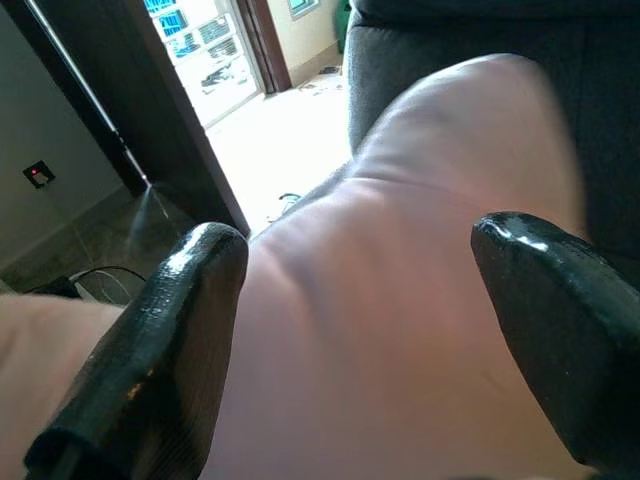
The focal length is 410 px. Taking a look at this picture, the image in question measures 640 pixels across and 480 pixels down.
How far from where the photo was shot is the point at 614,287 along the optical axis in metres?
0.063

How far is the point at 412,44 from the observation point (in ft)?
1.469

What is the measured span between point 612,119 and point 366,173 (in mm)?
257

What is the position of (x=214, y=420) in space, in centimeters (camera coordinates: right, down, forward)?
(-2.0, 3.5, 7.6)

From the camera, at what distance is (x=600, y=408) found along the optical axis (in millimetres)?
61

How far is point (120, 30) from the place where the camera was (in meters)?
0.877

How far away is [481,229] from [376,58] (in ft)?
1.479

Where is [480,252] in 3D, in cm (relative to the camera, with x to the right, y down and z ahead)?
(3.9, 0.4, 9.8)

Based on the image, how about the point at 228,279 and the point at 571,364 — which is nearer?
the point at 571,364

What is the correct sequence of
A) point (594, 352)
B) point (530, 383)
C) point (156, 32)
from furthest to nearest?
point (156, 32)
point (530, 383)
point (594, 352)

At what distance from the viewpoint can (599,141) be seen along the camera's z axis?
34.5 centimetres

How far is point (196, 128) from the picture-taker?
0.926 meters

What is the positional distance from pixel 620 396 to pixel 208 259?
70 millimetres

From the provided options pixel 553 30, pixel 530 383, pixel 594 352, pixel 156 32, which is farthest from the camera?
pixel 156 32

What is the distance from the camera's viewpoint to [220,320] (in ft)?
0.260

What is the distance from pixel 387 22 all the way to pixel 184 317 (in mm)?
480

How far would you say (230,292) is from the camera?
89mm

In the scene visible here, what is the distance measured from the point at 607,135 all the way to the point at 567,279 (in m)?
0.352

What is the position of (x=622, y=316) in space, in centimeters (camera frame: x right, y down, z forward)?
(4.3, 1.2, 5.8)

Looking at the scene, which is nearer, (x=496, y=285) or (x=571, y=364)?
(x=571, y=364)

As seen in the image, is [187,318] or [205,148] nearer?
[187,318]

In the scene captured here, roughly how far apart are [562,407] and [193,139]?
0.960m

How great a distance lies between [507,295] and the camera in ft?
0.280
